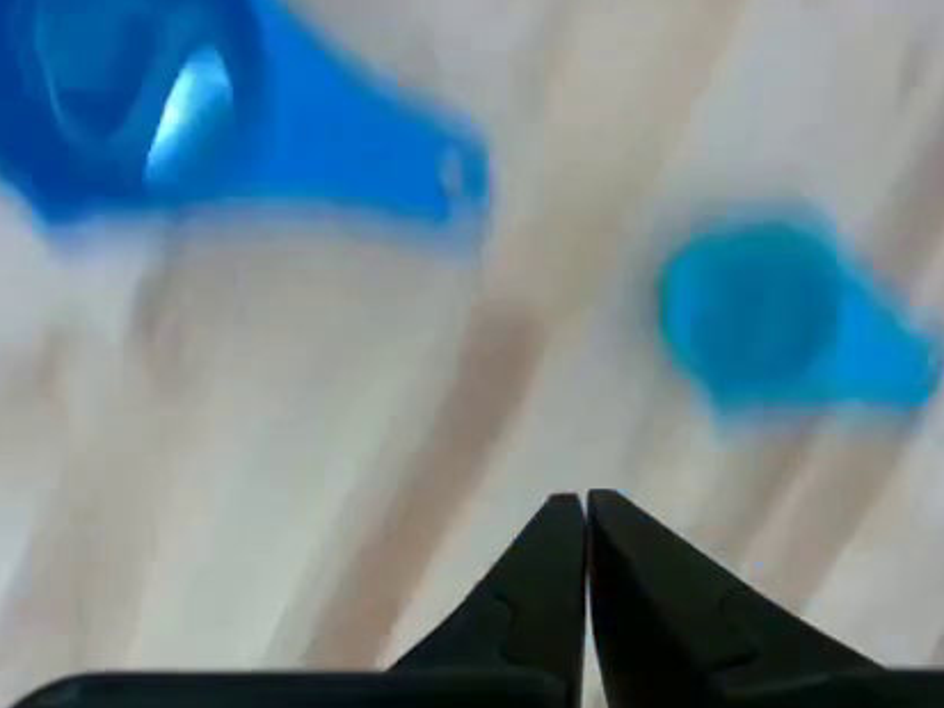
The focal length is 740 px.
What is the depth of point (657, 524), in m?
0.09
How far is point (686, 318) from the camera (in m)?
0.25
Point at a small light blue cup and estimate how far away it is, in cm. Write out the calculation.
Pixel: (789, 334)
Endpoints: (800, 213), (803, 407)
Size in pixels = sqrt((803 - 800)^2 + (407 - 213)^2) = 194 px
Physical size: about 6.8 cm
Distance = focal length * physical size / size in pixels = 740 * 6.8 / 194 = 25.9 cm
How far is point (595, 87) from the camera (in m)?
0.25
